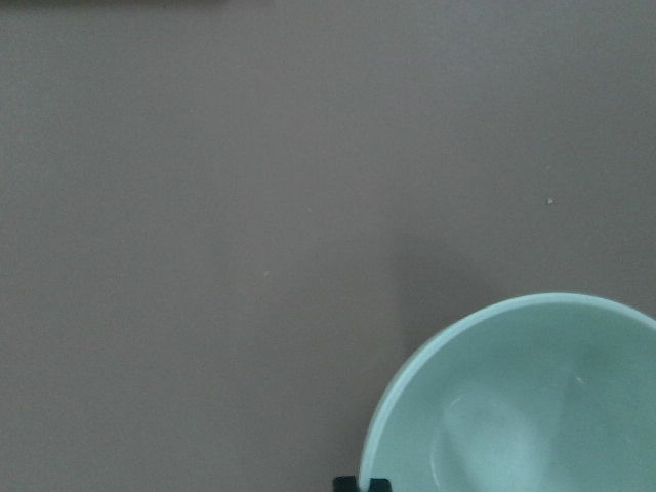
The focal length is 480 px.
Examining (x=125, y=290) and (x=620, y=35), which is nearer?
(x=125, y=290)

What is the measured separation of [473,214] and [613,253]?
0.068 meters

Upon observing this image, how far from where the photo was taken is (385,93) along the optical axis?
22.0cm

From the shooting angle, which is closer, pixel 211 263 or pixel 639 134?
pixel 211 263

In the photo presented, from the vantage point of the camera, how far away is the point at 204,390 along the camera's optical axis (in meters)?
0.201

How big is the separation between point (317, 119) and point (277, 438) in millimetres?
141

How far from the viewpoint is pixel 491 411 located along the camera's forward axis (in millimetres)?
204

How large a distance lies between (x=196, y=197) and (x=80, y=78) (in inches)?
2.93

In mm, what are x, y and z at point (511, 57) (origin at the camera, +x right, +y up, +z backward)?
(87, 91, -227)

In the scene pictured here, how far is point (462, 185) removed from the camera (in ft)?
0.717

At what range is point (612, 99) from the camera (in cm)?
22.9

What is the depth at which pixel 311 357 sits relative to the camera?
0.205 metres

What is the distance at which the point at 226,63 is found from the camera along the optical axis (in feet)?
0.711

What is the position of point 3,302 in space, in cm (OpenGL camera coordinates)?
(-13.6, -2.3, -19.9)

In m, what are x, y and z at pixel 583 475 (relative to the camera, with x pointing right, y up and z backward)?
(0.106, -0.094, -0.197)

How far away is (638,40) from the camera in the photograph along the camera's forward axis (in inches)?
9.18

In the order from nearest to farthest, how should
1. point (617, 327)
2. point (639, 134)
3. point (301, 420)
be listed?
point (617, 327), point (301, 420), point (639, 134)

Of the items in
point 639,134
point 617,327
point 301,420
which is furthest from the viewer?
point 639,134

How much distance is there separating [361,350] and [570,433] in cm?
9.4

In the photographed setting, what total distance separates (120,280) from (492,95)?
7.39 inches

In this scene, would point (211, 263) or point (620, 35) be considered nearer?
point (211, 263)

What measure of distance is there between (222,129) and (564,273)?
16.8cm

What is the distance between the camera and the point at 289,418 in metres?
0.202
